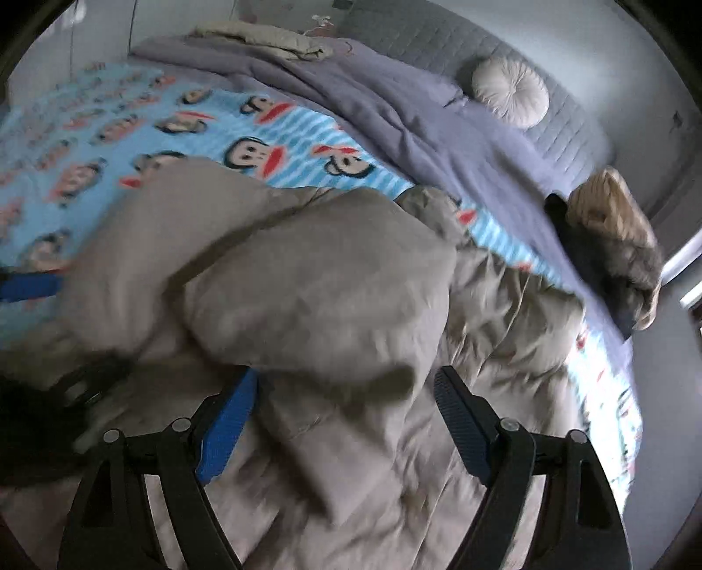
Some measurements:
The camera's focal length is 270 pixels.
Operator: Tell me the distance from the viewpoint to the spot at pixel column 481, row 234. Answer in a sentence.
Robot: The spot at pixel column 481, row 234 sits 0.313 meters from the camera.
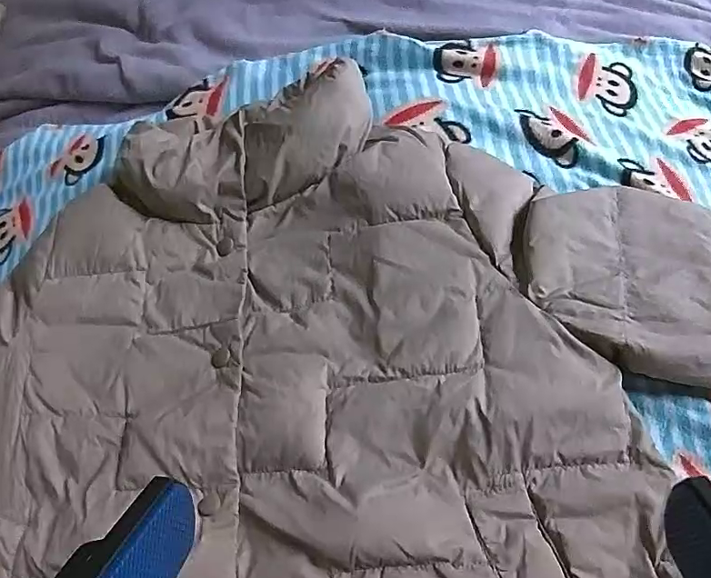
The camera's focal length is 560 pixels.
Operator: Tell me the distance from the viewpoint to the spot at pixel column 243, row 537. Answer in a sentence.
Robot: The spot at pixel column 243, row 537 sits 0.297 meters from the camera.
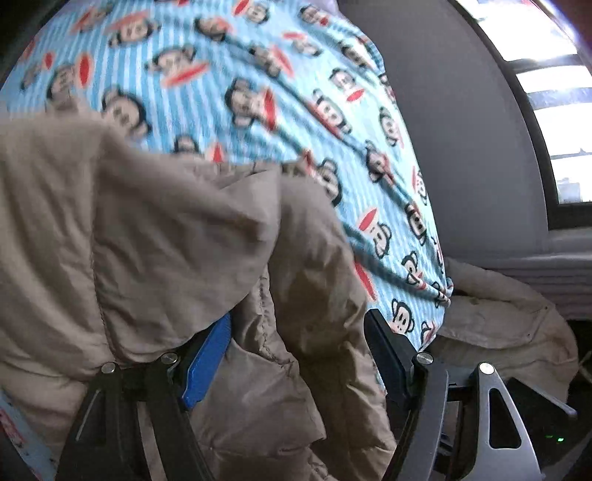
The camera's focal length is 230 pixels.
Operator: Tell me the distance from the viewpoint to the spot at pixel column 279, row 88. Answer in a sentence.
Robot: The spot at pixel column 279, row 88 sits 0.219 meters from the camera.
